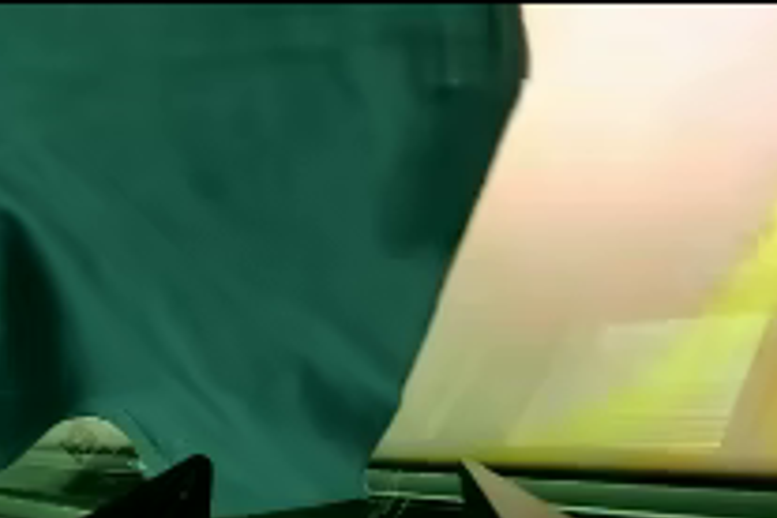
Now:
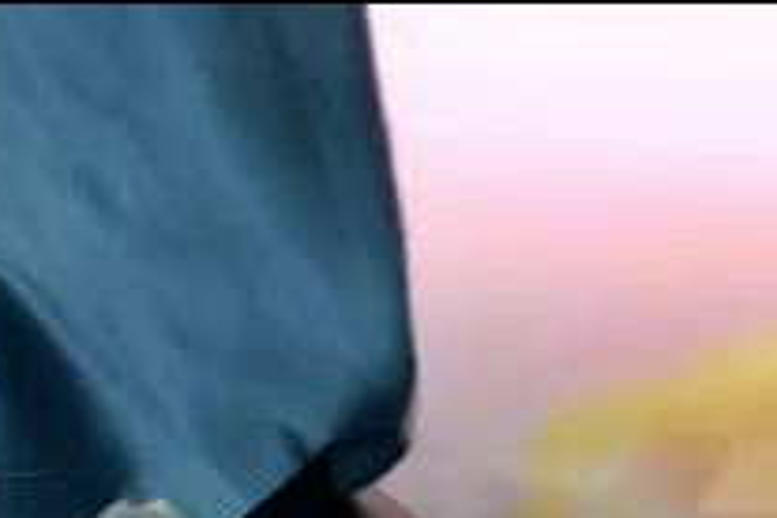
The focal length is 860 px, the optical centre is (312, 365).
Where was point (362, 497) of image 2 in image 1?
on the gripper
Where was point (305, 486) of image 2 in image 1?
on the gripper
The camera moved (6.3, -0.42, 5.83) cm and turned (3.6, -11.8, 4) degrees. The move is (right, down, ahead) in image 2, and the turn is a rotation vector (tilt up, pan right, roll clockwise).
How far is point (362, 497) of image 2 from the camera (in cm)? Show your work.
Match in image 1: it moves with the camera, so can't triangulate
Estimated depth ≈ 14.3 cm
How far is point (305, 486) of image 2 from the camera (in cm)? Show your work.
Match in image 1: it moves with the camera, so can't triangulate
Estimated depth ≈ 14.8 cm
